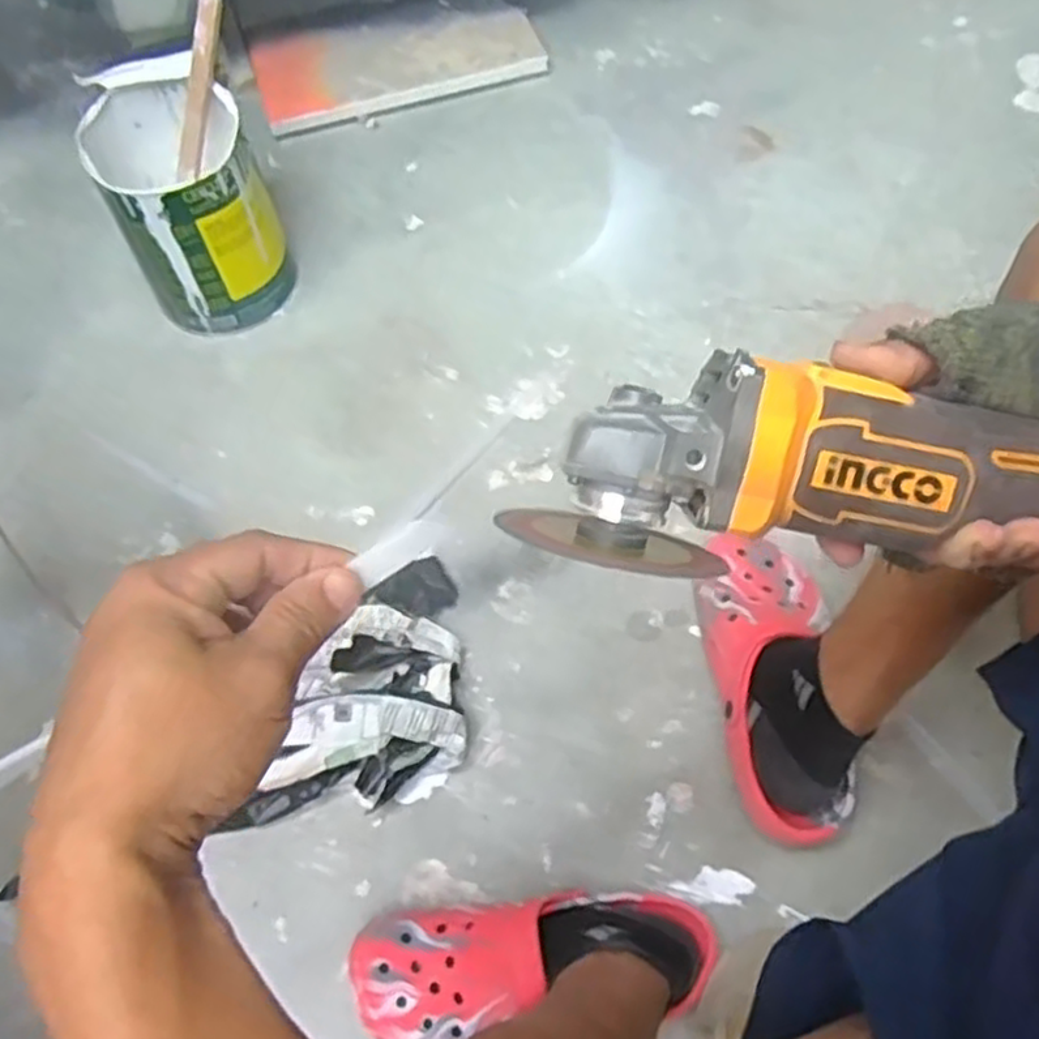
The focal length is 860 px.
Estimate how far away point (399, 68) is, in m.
1.17
